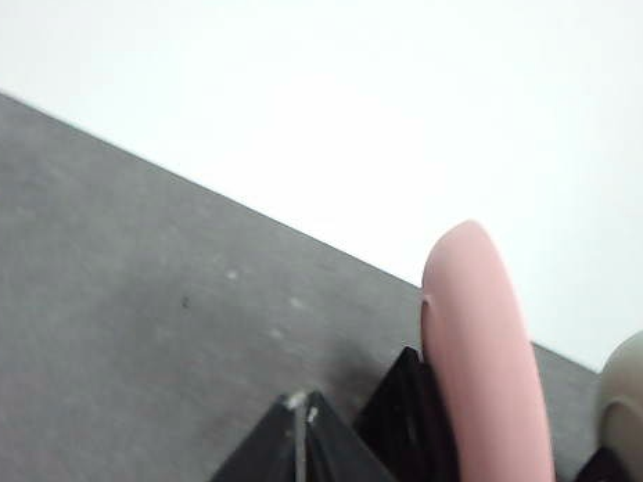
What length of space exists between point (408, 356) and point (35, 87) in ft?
1.76

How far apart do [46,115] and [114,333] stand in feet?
1.29

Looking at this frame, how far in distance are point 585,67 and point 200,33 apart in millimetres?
413

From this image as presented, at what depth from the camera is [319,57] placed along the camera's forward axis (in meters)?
0.69

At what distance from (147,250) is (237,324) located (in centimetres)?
10.5

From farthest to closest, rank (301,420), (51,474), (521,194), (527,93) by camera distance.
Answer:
(521,194)
(527,93)
(301,420)
(51,474)

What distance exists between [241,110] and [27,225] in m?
0.31

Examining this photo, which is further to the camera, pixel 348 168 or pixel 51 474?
pixel 348 168

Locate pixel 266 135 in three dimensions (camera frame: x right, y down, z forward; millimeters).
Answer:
(-62, -121, 719)

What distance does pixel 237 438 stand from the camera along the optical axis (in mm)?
365

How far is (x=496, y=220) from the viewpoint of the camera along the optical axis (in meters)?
0.76

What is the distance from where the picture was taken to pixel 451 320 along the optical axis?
30.8 cm

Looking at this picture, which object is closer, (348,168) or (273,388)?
(273,388)

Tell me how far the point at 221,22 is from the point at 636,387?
530 mm

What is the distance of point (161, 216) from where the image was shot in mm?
597

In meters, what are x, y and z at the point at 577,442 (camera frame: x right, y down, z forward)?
(0.245, 0.194, 0.608)

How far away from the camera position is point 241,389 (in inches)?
16.13

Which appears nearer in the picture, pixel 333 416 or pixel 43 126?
pixel 333 416

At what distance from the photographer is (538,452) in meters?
0.26

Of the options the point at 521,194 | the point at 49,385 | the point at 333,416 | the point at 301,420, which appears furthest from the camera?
the point at 521,194

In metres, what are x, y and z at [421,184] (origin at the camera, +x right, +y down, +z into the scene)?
(0.117, -0.066, 0.743)

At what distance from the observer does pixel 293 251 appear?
69.3 cm

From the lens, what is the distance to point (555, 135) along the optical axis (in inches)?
28.40
